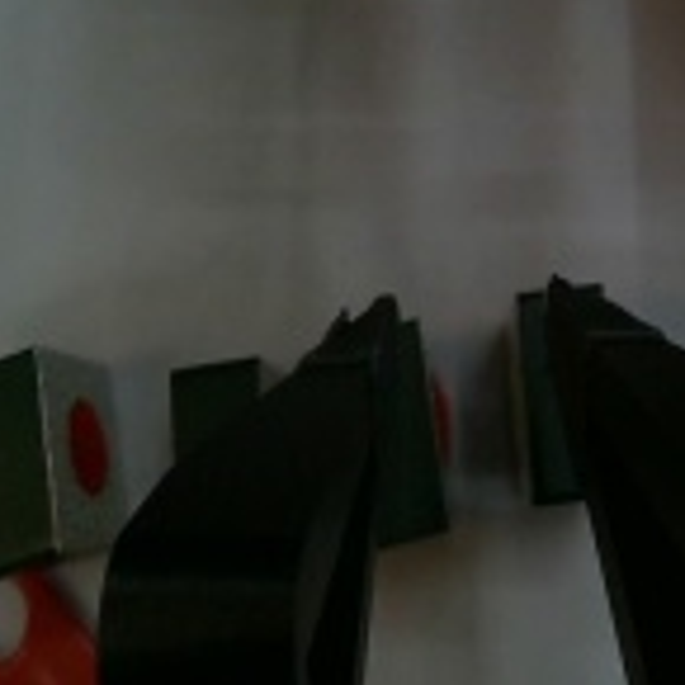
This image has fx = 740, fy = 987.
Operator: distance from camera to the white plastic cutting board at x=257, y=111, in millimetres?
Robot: Somewhere near 224 mm.
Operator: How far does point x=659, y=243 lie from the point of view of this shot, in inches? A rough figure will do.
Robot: Approximately 8 in.
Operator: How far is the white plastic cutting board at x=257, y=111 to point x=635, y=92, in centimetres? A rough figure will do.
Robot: Estimated: 11 cm.
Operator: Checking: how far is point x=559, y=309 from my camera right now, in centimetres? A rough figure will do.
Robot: Maybe 13 cm.
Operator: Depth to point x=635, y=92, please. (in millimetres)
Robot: The camera is 210 mm from point x=635, y=92.
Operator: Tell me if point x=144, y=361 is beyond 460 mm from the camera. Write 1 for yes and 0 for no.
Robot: 0
